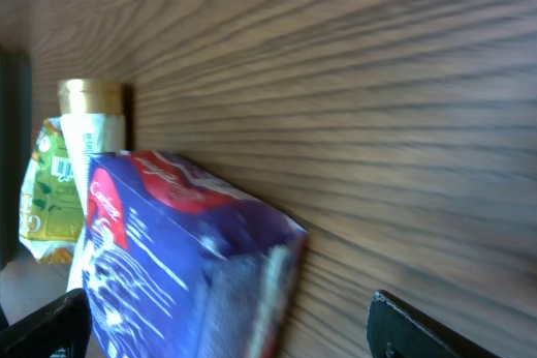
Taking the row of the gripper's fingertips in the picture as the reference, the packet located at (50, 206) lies above it.
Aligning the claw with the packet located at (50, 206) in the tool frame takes 6.5 inches left and 2.9 inches down.
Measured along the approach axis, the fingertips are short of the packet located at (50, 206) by 7.8 inches.
